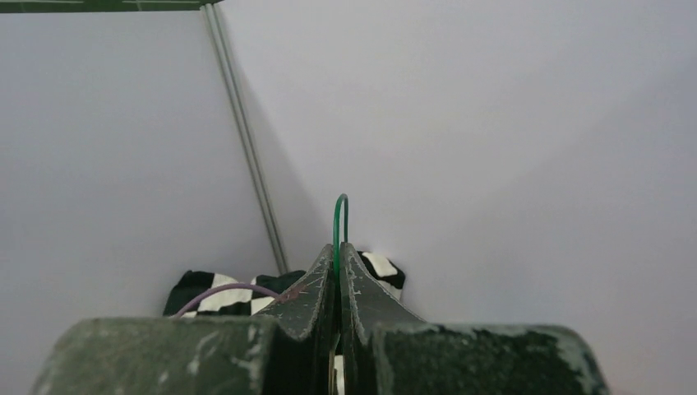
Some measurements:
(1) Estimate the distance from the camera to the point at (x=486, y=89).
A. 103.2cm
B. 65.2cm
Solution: B
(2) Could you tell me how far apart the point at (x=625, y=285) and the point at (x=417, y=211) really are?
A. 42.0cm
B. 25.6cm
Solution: A
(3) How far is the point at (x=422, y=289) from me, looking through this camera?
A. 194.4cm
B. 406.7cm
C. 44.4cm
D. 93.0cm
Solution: D
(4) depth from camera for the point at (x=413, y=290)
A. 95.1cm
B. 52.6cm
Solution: A
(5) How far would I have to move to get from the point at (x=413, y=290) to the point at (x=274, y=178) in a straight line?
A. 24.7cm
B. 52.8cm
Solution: B
